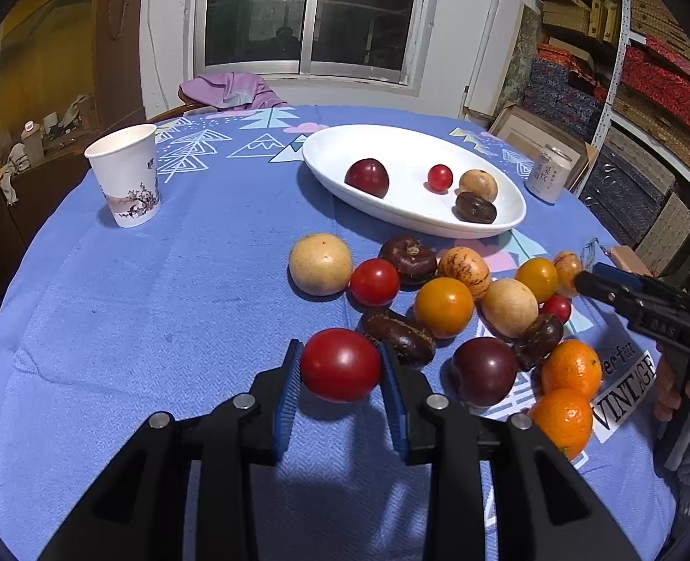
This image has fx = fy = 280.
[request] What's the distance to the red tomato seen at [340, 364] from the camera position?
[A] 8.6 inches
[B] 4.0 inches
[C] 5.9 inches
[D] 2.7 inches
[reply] B
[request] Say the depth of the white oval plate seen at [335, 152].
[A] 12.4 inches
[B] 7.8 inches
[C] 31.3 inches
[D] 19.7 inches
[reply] A
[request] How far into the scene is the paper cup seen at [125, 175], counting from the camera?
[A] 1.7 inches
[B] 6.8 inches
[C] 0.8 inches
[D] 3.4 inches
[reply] B
